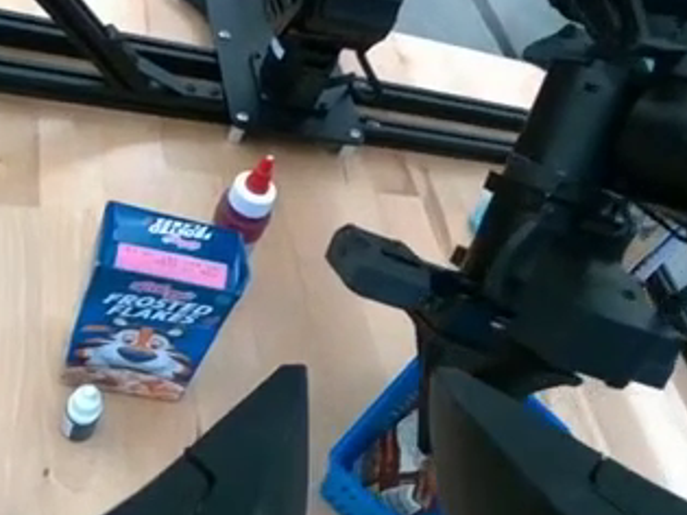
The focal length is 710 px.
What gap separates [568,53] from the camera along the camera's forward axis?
322 mm

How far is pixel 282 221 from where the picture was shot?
1.861ft

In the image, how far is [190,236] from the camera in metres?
0.356

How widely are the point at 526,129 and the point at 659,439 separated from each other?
15.08 inches

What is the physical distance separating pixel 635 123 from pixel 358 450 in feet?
0.801

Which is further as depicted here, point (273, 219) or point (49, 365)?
point (273, 219)

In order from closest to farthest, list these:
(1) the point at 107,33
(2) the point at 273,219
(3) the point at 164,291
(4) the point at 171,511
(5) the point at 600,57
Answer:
(4) the point at 171,511 → (5) the point at 600,57 → (3) the point at 164,291 → (1) the point at 107,33 → (2) the point at 273,219

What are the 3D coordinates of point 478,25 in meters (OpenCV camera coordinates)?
(0.525, -0.908, 2.829)

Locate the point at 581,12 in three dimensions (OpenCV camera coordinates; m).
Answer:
(0.100, -0.103, 0.306)

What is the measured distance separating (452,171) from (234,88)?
0.759 feet

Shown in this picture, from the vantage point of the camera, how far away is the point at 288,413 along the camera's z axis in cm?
8.6

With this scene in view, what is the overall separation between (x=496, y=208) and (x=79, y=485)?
0.877 feet

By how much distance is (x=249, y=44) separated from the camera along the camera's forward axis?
647 mm

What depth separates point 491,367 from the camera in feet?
1.082

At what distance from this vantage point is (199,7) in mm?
686

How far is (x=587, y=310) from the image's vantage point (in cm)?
28.8

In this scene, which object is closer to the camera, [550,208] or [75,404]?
[550,208]

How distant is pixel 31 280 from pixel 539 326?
316mm

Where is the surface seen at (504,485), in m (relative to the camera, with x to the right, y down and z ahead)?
(0.017, 0.025, 0.077)

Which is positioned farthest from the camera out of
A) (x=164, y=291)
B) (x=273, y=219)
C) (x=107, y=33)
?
(x=273, y=219)

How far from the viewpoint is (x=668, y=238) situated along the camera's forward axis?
1.831 feet

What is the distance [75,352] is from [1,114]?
0.749ft

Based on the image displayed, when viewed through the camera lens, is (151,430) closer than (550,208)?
No
